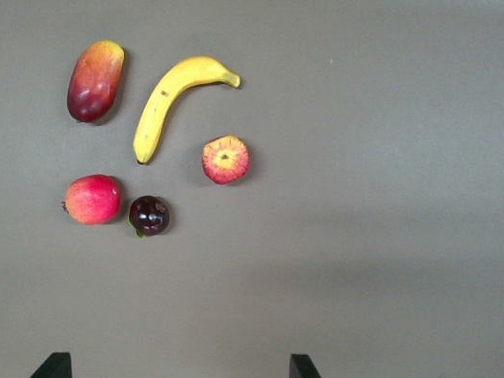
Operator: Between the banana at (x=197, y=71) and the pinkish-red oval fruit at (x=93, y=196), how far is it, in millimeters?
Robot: 230 mm
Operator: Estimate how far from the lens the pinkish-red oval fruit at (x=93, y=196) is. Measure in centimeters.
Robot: 52.2 cm
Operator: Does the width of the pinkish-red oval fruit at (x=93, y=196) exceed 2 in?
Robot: yes
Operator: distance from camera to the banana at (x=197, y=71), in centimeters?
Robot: 52.3 cm
